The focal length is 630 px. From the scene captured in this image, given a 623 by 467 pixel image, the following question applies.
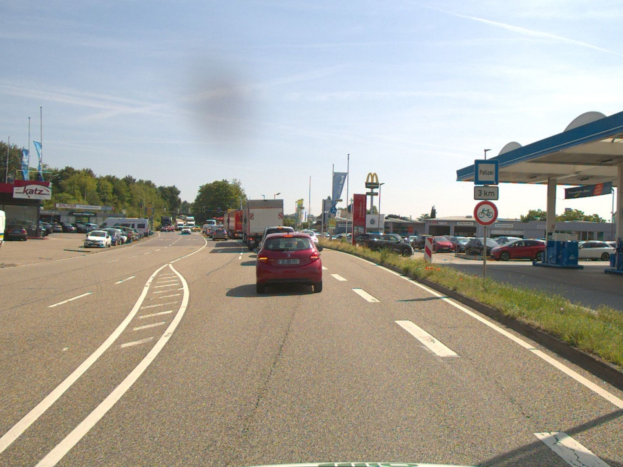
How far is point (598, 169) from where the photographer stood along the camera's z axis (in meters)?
34.3

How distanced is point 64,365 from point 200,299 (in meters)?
7.09

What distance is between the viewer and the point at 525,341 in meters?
8.51

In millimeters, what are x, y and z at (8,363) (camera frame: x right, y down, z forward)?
(-3680, 1509, 7796)

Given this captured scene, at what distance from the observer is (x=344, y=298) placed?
14.5 m

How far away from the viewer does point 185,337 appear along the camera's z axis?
930 centimetres

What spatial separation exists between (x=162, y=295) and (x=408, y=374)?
10446 millimetres

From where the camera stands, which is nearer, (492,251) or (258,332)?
(258,332)

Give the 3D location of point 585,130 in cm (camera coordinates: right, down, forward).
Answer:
(1028, -368, 2325)

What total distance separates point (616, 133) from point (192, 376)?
18994 mm

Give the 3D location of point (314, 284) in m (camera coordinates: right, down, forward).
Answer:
(0.08, 1.21, 15.76)

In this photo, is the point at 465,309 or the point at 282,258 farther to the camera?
the point at 282,258

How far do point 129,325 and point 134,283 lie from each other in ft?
30.7

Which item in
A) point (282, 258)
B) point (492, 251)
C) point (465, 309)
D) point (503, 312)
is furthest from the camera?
point (492, 251)

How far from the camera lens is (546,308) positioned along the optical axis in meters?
10.3

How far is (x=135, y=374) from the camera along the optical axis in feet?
22.6

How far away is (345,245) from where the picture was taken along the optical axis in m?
46.1

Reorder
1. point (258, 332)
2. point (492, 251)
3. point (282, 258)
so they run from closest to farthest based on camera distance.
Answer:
point (258, 332) < point (282, 258) < point (492, 251)

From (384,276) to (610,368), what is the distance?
14.5 meters

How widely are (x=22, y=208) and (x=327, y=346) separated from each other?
67.1 meters

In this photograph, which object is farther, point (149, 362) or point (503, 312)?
point (503, 312)

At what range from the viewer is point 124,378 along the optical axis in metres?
6.79

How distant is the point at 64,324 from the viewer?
36.5 feet
